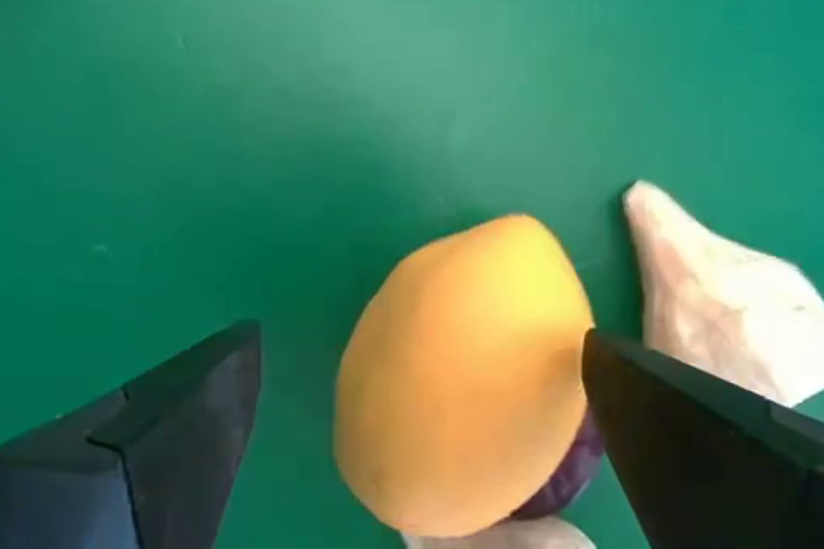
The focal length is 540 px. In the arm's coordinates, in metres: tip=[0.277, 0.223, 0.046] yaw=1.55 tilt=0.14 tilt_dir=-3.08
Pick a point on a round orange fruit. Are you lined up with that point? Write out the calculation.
Round orange fruit: at (463, 375)
Spot straight below the gripper: (432, 342)
Error right in the picture ~ 0.006 m
Error up in the picture ~ -0.006 m
Picture right, in the arm's axes = (cos(yaw), sin(yaw)) = (cos(1.55), sin(1.55)) = (0.021, 1.000)
Picture up, in the arm's axes = (-sin(yaw), cos(yaw)) = (-1.000, 0.021)
Move = error right * picture right + error up * picture up = 0.006 * (0.021, 1.000) + (-0.006) * (-1.000, 0.021) = (0.006, 0.006) m
Goal = tip + move = (0.277, 0.223) + (0.006, 0.006) = (0.283, 0.229) m
Length of the move = sqrt(0.006**2 + 0.006**2) = 0.008 m
Lined up (within 0.02 m)? 0.008 < 0.02, so yes
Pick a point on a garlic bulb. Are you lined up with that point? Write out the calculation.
Garlic bulb: at (734, 308)
Spot straight below the gripper: (432, 342)
Error right in the picture ~ 0.074 m
Error up in the picture ~ 0.001 m
Picture right, in the arm's axes = (cos(yaw), sin(yaw)) = (cos(1.55), sin(1.55)) = (0.021, 1.000)
Picture up, in the arm's axes = (-sin(yaw), cos(yaw)) = (-1.000, 0.021)
Move = error right * picture right + error up * picture up = 0.074 * (0.021, 1.000) + 0.001 * (-1.000, 0.021) = (0.001, 0.074) m
Goal = tip + move = (0.277, 0.223) + (0.001, 0.074) = (0.278, 0.297) m
Length of the move = sqrt(0.001**2 + 0.074**2) = 0.074 m
Lined up (within 0.02 m)? 0.074 >= 0.02, so no
